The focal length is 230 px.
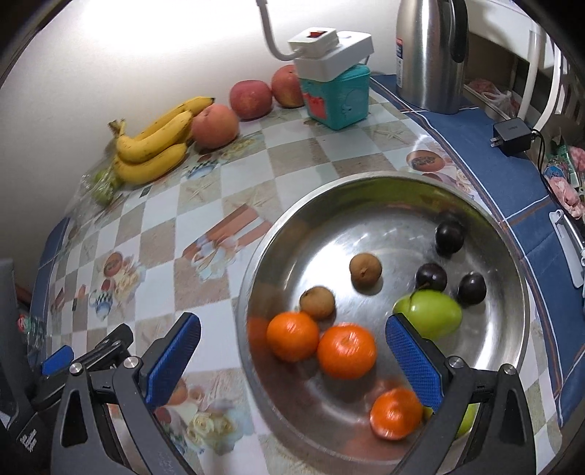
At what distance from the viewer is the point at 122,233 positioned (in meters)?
0.28

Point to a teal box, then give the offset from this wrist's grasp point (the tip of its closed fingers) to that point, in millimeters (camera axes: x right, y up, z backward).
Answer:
(338, 97), offset (55, 223, -91)

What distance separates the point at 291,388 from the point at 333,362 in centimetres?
4.2

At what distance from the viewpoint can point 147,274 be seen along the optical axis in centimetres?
22.8

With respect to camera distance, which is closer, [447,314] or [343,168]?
[447,314]

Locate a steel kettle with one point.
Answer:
(431, 50)

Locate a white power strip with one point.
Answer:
[331, 52]

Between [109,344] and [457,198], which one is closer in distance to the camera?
[109,344]

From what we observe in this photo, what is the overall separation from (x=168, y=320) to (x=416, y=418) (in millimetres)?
231

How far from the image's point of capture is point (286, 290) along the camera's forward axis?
18.0 centimetres

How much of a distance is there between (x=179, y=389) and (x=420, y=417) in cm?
20.0

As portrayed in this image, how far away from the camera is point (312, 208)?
18.3cm

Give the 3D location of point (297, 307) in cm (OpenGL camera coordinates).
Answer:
(0.5, -4.5, -17.6)

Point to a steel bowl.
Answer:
(493,233)

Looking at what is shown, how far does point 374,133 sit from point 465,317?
0.24 m

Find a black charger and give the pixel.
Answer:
(512,139)

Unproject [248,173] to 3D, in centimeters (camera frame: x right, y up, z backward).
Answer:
(-5.3, 9.6, -26.0)

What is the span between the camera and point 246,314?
0.495 feet

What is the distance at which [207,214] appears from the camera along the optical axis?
245mm

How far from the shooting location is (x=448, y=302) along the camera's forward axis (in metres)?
0.12

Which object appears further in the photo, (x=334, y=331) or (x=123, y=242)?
(x=123, y=242)

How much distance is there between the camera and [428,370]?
63 mm
